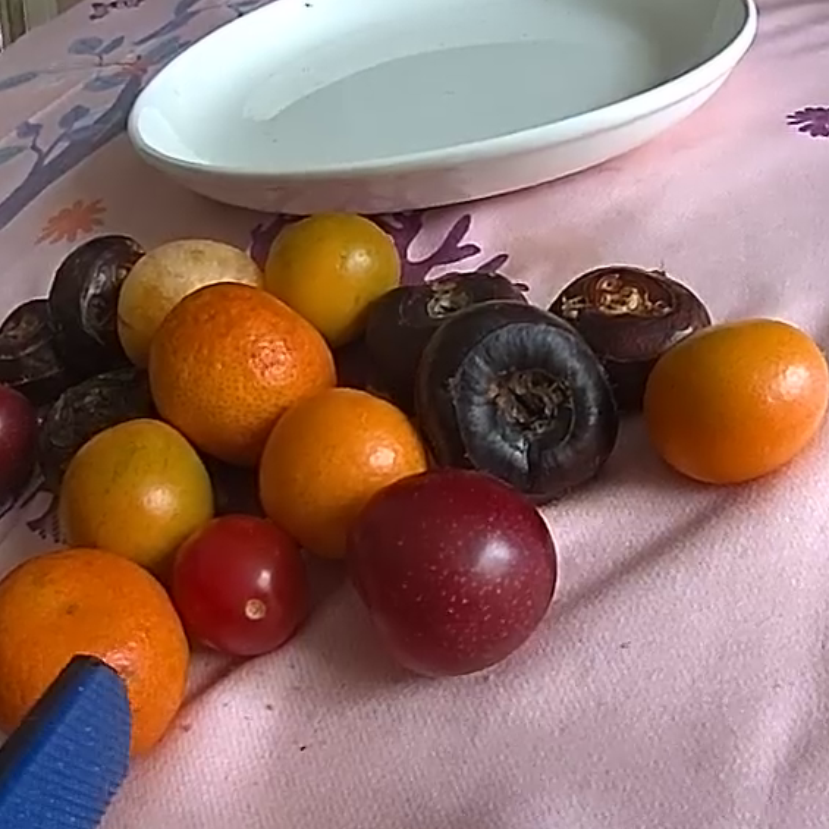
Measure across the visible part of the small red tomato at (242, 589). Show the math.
Actual span ≈ 2.9 cm
Edges: (209, 522), (273, 650)
Span in the image = √((273 - 209)² + (650 - 522)²) = 143 px
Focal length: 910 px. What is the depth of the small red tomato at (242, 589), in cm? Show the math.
Depth = focal length × actual span / span in the image = 910 × 2.9 / 143 = 18.5 cm
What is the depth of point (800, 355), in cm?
18.5
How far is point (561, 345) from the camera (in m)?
0.195
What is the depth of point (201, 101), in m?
0.378
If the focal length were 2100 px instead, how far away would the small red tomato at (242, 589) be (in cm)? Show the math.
Depth = focal length × actual span / span in the image = 2100 × 2.9 / 143 = 42.6 cm
